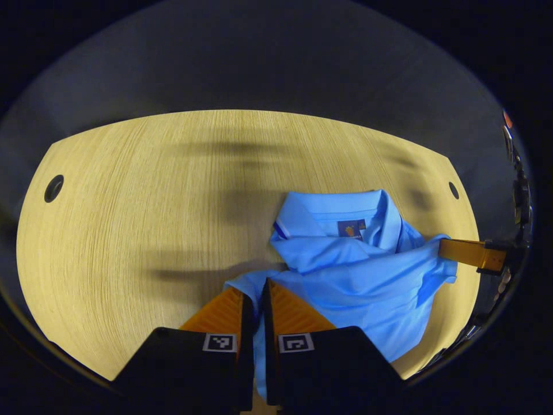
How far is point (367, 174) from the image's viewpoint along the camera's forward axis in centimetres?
26.9

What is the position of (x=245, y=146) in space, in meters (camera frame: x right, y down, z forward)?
(-0.043, -0.099, 0.248)

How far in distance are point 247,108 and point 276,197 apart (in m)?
0.19

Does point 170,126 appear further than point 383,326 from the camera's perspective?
Yes

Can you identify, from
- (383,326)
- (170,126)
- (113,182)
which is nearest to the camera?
(383,326)

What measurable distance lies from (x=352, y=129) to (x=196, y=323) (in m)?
0.41

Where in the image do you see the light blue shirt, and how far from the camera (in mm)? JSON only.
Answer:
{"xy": [349, 276], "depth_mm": 158}

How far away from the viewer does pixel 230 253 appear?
178mm

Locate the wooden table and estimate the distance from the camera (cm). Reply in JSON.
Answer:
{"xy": [130, 219], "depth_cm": 17.0}

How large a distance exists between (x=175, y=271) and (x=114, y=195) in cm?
15.1

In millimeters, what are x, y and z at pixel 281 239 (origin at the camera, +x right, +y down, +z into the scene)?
(6, 36, 183)

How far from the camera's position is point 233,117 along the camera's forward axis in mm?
273

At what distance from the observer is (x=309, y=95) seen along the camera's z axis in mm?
253

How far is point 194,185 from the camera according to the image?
206 mm

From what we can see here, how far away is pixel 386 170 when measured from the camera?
0.29 metres

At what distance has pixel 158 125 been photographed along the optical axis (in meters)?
0.24

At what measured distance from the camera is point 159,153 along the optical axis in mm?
220

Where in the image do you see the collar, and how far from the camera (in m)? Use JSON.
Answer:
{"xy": [343, 210], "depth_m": 0.213}

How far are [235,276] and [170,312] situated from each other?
86mm

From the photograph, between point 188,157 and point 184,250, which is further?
point 188,157
